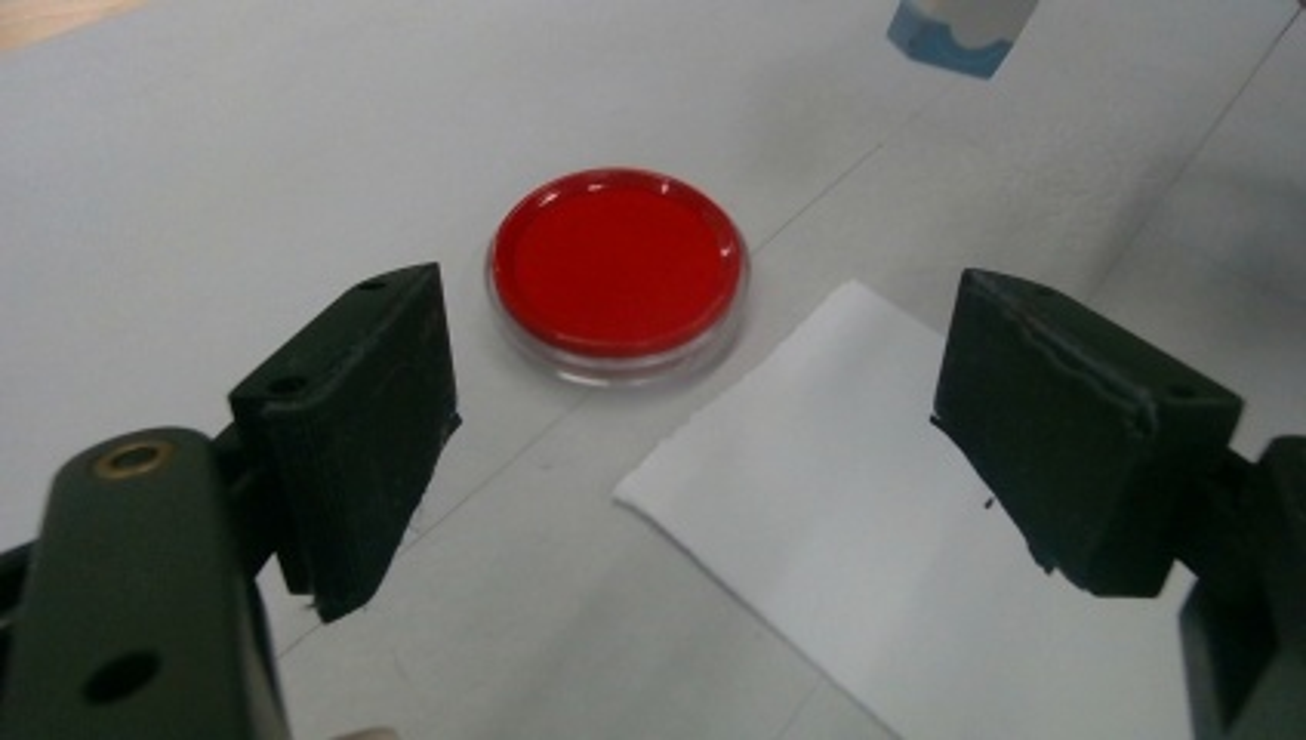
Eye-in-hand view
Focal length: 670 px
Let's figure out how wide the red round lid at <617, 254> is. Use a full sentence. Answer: The physical width of the red round lid at <617, 254> comes out to 7.5 centimetres.
